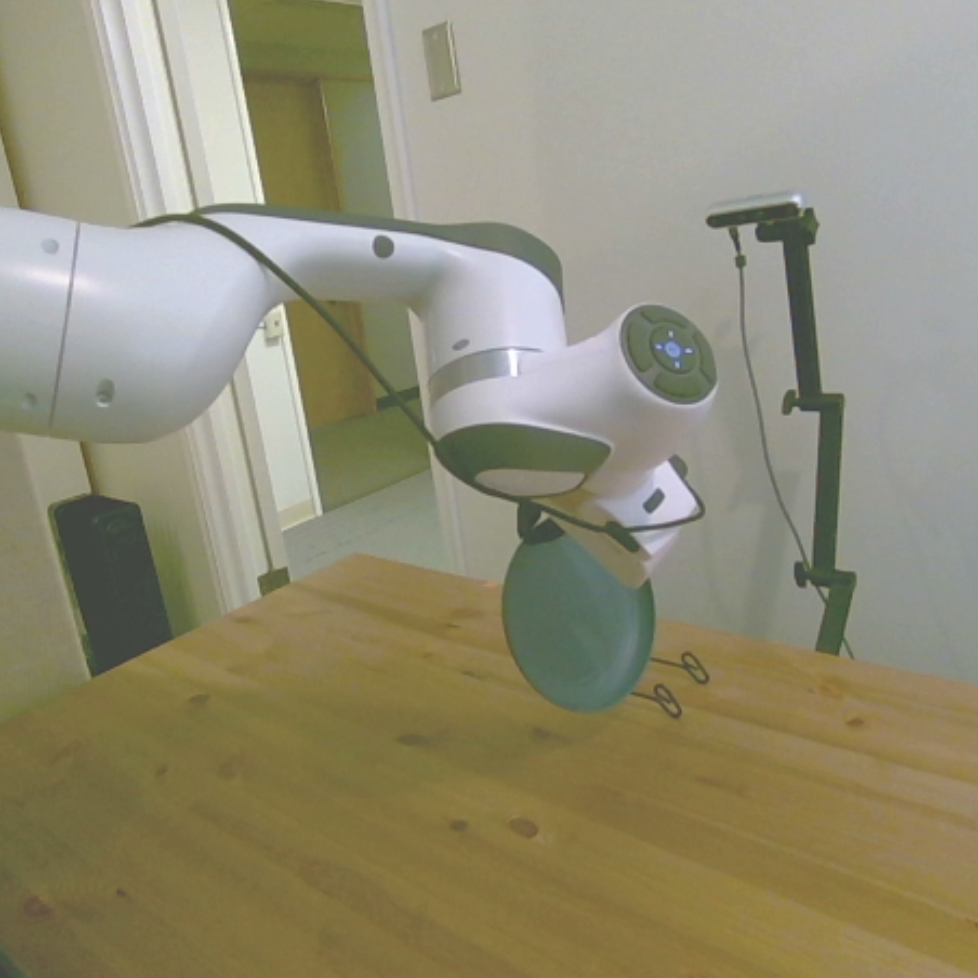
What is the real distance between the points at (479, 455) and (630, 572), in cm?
23.1
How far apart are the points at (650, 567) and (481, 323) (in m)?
0.24
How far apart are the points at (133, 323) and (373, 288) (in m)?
0.18
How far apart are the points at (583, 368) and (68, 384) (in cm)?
27.4
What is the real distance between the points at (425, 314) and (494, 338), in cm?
6.6
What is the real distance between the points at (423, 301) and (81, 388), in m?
0.24
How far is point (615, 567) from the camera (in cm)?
70.0
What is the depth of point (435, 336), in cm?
54.6
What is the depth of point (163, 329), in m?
0.40
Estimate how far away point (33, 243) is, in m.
0.38
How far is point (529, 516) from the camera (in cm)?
76.7
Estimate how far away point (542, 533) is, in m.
0.77
